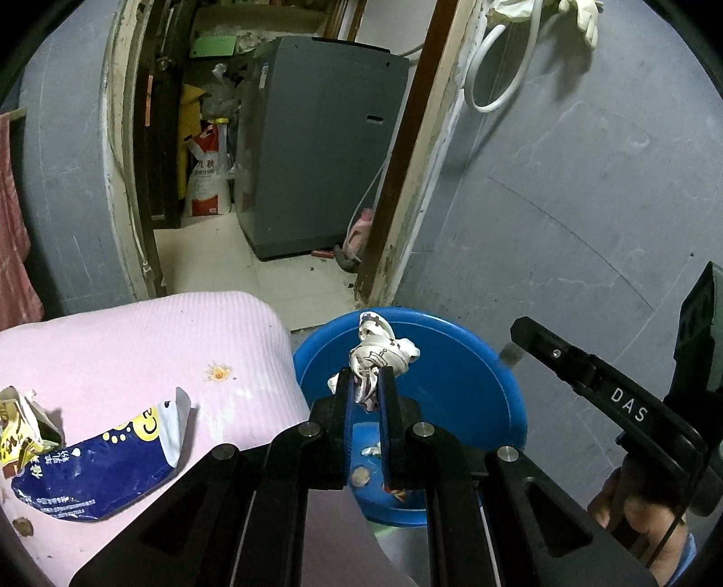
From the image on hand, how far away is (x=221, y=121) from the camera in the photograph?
1.035 metres

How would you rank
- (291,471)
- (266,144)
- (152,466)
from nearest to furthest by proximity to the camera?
(291,471)
(152,466)
(266,144)

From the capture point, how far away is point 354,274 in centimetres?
112.0

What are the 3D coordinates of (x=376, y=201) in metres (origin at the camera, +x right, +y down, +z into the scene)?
(0.053, -0.406, 1.048)

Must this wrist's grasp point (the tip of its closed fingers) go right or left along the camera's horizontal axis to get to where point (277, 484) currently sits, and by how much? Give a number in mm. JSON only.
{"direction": "left", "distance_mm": 21}

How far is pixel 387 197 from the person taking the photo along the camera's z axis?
30.35 inches

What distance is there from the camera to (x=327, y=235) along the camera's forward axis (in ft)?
3.593

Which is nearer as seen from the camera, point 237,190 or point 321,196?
point 321,196

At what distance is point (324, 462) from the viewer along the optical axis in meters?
0.071

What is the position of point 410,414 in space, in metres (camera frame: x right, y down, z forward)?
(0.016, 0.038, 0.089)

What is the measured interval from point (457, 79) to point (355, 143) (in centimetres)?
46.9

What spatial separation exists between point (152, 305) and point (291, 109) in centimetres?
78.1

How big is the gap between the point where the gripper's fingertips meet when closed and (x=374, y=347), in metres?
0.015

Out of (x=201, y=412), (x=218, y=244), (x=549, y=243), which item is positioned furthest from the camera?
(x=218, y=244)

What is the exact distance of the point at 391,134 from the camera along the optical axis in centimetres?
91.1

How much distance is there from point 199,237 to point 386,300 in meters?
0.886

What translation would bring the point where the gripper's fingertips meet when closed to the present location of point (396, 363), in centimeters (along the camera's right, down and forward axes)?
(1.6, -0.6, 0.2)

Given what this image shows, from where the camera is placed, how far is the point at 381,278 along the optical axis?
89.1cm

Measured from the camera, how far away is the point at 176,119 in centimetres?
79.1

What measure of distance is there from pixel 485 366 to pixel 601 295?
352 mm

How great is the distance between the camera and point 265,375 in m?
0.160

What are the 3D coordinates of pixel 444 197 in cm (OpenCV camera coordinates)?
(22.7, -29.9, 71.1)

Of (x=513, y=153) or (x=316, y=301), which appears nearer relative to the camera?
(x=513, y=153)

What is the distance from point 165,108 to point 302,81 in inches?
26.21

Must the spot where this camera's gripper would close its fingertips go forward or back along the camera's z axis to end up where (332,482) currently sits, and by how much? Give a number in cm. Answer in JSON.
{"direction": "back", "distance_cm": 6.3}

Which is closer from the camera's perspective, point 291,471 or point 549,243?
point 291,471

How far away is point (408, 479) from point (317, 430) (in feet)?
0.102
